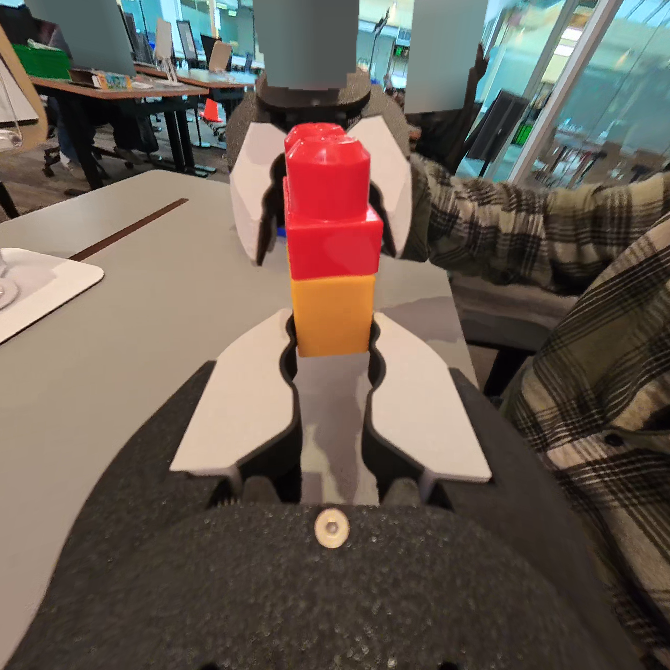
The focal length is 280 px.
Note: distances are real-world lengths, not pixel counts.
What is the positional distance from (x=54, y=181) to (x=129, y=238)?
9.441 feet

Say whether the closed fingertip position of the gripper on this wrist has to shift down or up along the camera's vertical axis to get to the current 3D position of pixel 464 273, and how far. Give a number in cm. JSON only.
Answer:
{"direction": "up", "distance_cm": 7.8}

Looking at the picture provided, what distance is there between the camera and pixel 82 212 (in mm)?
519

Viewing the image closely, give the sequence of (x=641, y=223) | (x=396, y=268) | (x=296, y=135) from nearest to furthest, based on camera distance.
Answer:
(x=296, y=135), (x=641, y=223), (x=396, y=268)

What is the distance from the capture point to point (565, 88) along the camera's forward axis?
287.7cm

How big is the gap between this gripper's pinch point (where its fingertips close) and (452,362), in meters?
0.285

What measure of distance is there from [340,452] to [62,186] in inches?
126.42

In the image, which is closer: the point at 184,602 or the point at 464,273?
the point at 184,602

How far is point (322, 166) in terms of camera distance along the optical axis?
80 millimetres

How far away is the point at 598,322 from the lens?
0.305 meters

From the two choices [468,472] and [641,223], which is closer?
[468,472]

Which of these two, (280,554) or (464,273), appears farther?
(464,273)

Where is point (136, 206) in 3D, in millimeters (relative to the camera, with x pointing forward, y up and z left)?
(571, 261, 403)

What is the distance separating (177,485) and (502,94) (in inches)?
79.33

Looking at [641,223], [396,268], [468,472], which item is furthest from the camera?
[396,268]

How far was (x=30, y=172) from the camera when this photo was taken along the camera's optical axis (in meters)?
2.345

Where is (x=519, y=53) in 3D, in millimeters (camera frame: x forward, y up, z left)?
(4087, 4092, -2681)

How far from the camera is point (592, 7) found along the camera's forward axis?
316.8 centimetres

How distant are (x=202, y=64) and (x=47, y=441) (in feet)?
16.427

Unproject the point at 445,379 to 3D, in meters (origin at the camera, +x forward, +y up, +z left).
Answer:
(0.088, -0.014, -0.035)

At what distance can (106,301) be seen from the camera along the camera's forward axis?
361 millimetres

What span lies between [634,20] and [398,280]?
14.657 ft

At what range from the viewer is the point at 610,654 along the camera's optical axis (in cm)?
4.1

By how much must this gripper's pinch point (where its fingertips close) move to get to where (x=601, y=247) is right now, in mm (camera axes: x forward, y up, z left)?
(180, 91, -307)

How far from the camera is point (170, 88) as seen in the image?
2100 mm

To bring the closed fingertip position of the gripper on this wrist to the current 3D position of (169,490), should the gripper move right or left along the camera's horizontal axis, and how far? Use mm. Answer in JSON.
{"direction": "left", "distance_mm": 33}

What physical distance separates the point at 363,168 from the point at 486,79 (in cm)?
665.5
